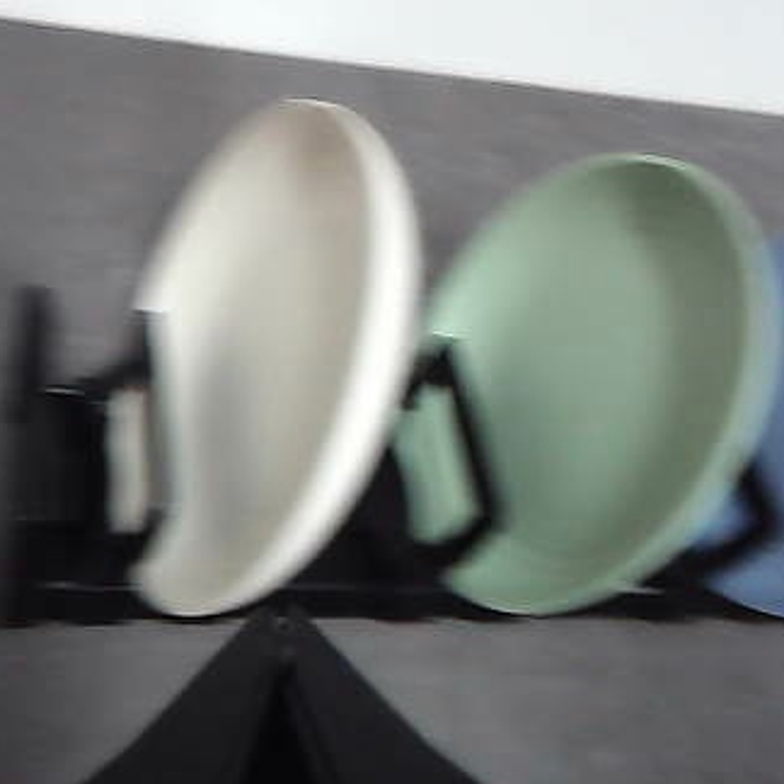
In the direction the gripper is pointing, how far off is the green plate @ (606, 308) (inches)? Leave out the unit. 14.1
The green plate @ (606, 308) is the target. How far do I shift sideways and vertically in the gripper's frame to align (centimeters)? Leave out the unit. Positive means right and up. (14.1, -4.8)
